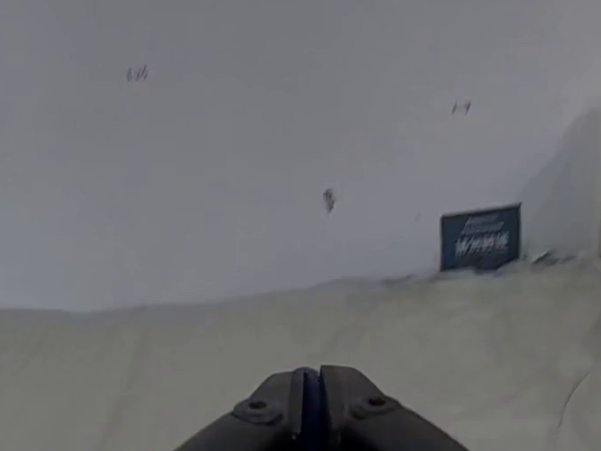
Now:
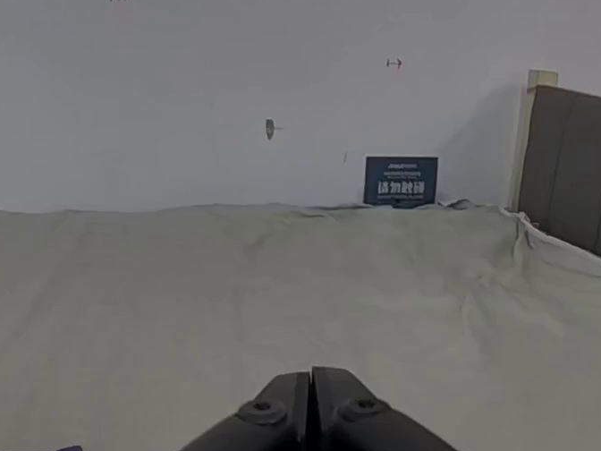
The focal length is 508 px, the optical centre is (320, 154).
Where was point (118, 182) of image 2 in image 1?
[171, 272]
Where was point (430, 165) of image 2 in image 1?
[513, 213]
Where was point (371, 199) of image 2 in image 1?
[449, 264]
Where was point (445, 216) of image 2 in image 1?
[535, 282]
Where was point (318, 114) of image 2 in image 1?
[381, 177]
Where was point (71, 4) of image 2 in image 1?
[87, 90]
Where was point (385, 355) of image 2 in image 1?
out of view
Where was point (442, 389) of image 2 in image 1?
out of view
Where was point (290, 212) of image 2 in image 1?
[361, 291]
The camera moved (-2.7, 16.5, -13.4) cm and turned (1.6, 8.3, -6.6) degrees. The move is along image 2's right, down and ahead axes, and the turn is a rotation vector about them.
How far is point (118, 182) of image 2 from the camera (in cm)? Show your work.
Same point in image 1: (171, 272)
Lens distortion: too large to triangulate
Estimated depth ≈ 108.6 cm
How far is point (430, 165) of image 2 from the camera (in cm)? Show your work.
Same point in image 1: (513, 213)
Lens distortion: too large to triangulate
Estimated depth ≈ 119.7 cm
